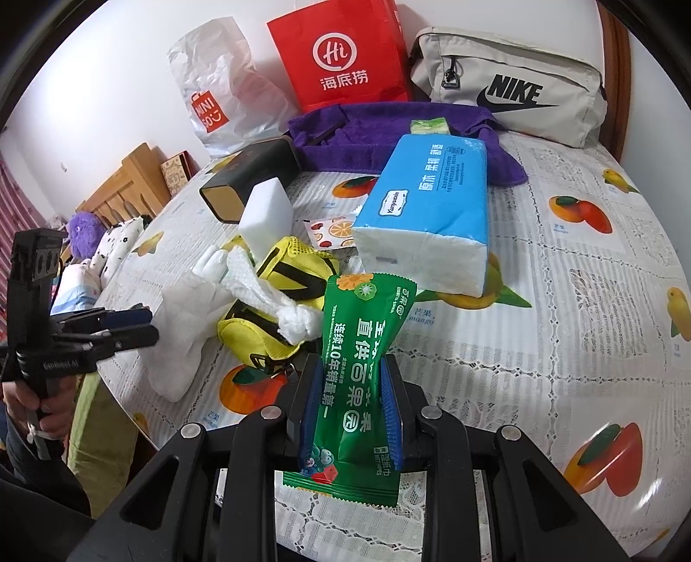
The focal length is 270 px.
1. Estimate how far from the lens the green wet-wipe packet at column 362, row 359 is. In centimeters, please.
About 12.0 cm.
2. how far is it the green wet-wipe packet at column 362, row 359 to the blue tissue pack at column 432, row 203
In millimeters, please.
Just about 107 mm.
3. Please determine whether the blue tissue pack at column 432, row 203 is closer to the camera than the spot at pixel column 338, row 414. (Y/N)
N
